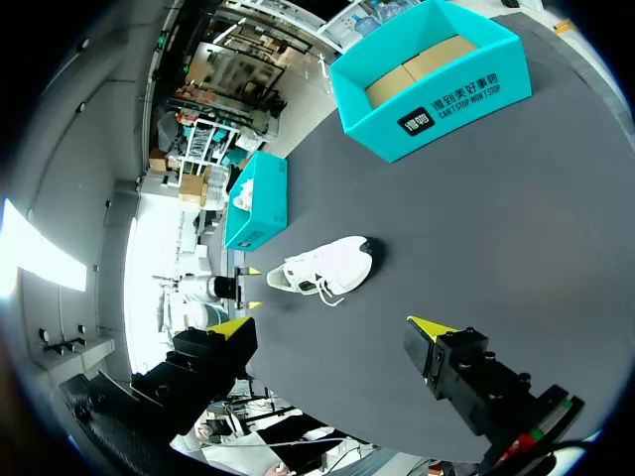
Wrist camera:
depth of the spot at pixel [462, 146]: 29.3 centimetres
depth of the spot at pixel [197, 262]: 200.4 centimetres
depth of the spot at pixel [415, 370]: 31.5 centimetres
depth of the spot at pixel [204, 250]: 227.0 centimetres
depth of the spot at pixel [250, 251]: 95.6 centimetres
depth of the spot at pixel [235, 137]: 321.0 centimetres
